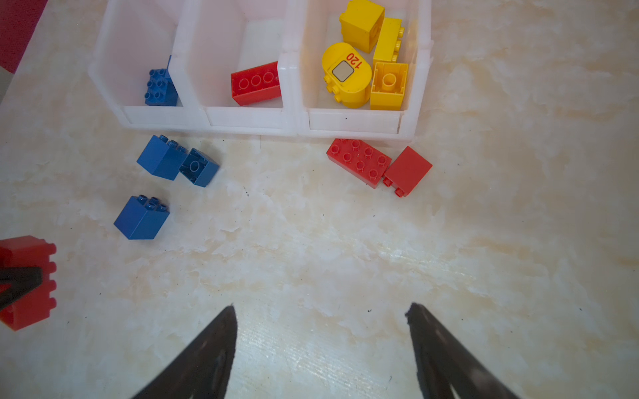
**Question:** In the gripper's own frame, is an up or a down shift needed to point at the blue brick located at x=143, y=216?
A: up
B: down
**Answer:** B

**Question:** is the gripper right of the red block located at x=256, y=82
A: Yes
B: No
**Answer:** A

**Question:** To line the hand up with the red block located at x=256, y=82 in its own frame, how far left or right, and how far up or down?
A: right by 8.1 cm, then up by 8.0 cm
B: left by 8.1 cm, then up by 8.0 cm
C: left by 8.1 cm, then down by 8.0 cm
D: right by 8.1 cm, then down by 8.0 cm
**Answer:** B

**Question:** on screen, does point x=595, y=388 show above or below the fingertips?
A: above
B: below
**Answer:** B

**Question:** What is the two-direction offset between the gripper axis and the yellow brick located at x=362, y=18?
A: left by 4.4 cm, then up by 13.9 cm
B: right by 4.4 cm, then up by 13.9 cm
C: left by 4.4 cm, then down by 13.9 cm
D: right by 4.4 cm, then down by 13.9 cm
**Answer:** B

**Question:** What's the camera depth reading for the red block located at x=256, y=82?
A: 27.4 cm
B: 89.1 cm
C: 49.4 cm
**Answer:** A

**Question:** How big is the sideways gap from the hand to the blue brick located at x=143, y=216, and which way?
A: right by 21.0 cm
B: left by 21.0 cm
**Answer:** B

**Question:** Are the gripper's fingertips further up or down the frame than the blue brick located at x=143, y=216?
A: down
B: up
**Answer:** A

